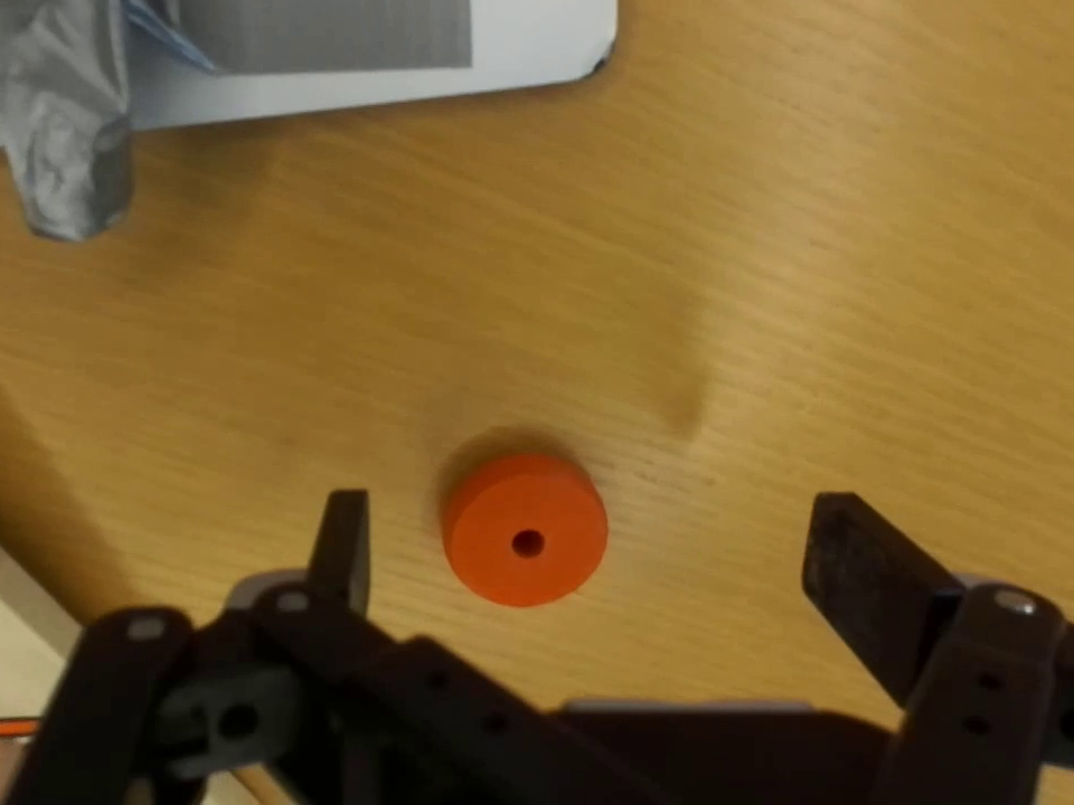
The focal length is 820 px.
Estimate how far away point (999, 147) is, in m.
0.17
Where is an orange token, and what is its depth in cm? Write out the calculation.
Location: (525, 515)
Edge pixels: (443, 530), (606, 530)
Size in pixels = 606 - 443 = 163 px
Real size ≈ 3.8 cm
Distance = focal length × real size / size in pixels = 820 × 3.8 / 163 = 19.1 cm
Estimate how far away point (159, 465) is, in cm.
18.0
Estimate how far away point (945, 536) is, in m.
0.21
